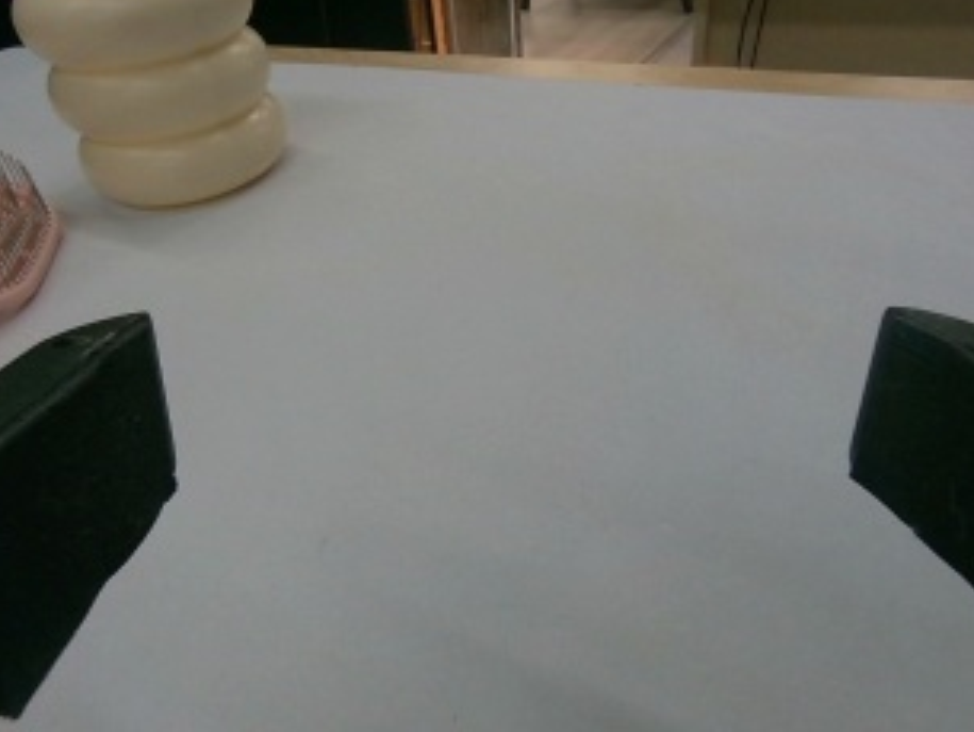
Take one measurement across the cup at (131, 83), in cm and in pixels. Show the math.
Physical size ≈ 9.9 cm
Edge pixels: (52, 102), (267, 51)
Size in pixels = √((267 - 52)² + (102 - 51)²) = 221 px
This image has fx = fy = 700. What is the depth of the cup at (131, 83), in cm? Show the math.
Depth = focal length · physical size / size in pixels = 700 · 9.9 / 221 = 31.4 cm
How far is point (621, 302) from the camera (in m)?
0.236
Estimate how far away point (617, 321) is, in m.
0.227
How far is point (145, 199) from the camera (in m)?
0.329
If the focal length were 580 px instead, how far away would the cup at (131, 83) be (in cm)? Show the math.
Depth = focal length · physical size / size in pixels = 580 · 9.9 / 221 = 26.0 cm
